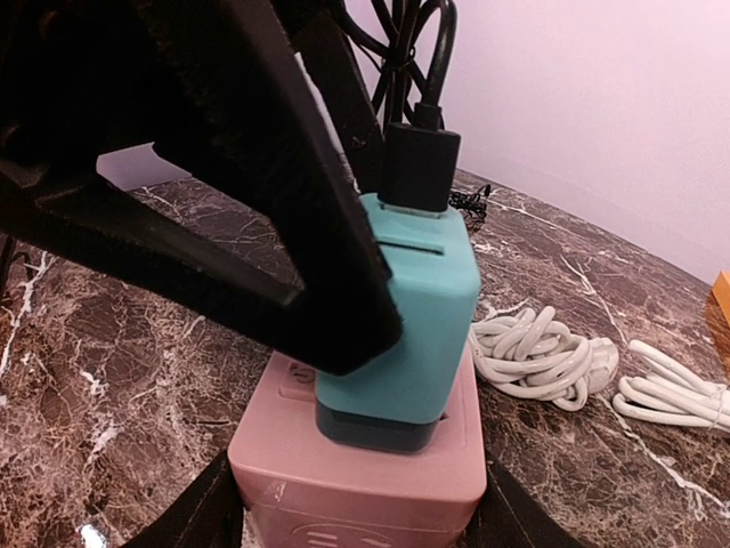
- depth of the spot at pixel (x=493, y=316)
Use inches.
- That's 11.6 inches.
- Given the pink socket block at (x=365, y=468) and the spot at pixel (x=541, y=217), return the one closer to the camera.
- The closer one is the pink socket block at (x=365, y=468).
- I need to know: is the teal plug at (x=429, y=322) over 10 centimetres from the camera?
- no
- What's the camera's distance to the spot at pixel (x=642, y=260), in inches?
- The camera is 16.3 inches from the spot at pixel (x=642, y=260).
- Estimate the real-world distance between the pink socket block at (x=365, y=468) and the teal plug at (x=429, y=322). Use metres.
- Somewhere around 0.038 metres.
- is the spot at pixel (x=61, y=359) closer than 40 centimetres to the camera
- yes
